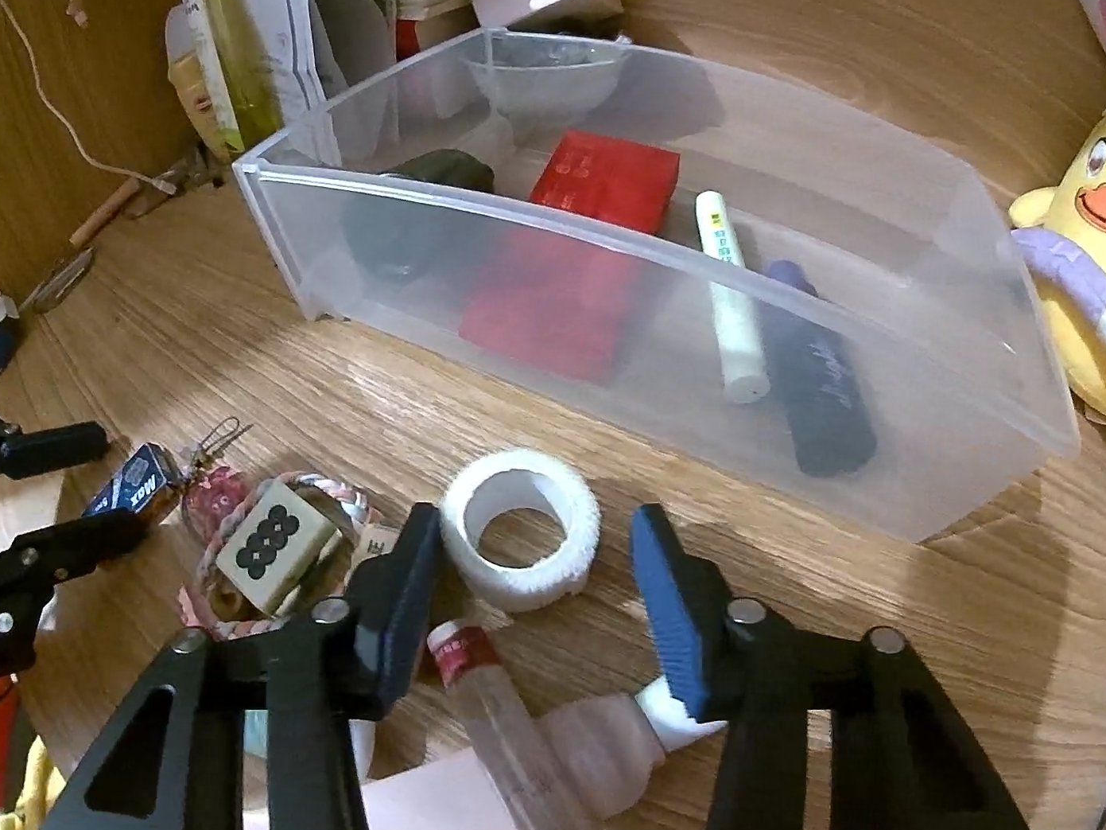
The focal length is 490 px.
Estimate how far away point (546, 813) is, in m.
0.072
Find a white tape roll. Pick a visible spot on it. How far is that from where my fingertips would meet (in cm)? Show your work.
Where the fingertips would meet: pixel (538, 531), depth: about 12.9 cm
White tape roll: pixel (513, 480), depth: about 12.3 cm
Forward = object depth - fingertip depth = 12.3 - 12.9 = -0.6 cm
Right of the fingertips: about -0.7 cm
Down from the fingertips: about -1.5 cm
Straight-line distance = sqrt(forward^2 + right^2 + down^2) = sqrt((-0.6)^2 + (-0.7)^2 + (-1.5)^2) = 1.8 cm
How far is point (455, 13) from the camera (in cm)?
22.8
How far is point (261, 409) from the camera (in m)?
0.163
